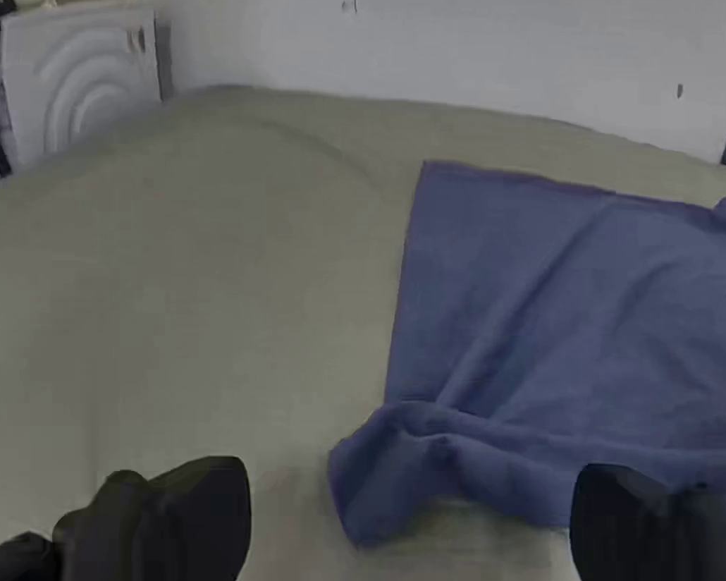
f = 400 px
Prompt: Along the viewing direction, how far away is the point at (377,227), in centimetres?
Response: Depth: 35.0 centimetres.

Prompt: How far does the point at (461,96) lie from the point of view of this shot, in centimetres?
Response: 100.3 centimetres or so.

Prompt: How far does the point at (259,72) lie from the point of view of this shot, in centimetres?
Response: Roughly 109.0 centimetres from the viewpoint.

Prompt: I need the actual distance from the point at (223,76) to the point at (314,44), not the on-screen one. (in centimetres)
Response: Just about 32.5 centimetres.

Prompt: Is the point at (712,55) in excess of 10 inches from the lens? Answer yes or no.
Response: Yes.

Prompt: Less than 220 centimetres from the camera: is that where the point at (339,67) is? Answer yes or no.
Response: Yes.

